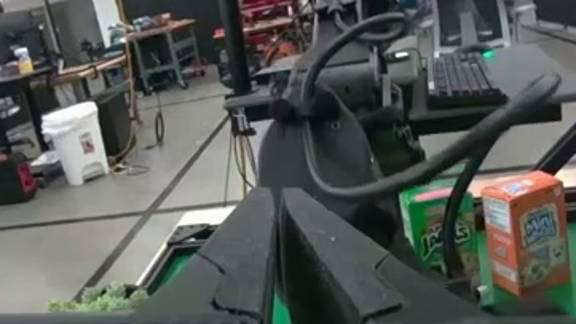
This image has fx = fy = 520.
How far is the surface at column 125, row 187 from me, looking through this camera in feet? It's 12.5 feet away.
Distance from camera to the surface at column 415, row 197: does it exceed 1 foot? yes
I'm checking: the surface at column 509, row 213 further than 1 foot from the camera? yes
Do you think the surface at column 396, row 59 or the surface at column 524, row 256 is closer to the camera? It looks like the surface at column 524, row 256 is nearer.
Need to know the nearer one: the surface at column 19, row 192 or the surface at column 125, row 67. the surface at column 19, row 192
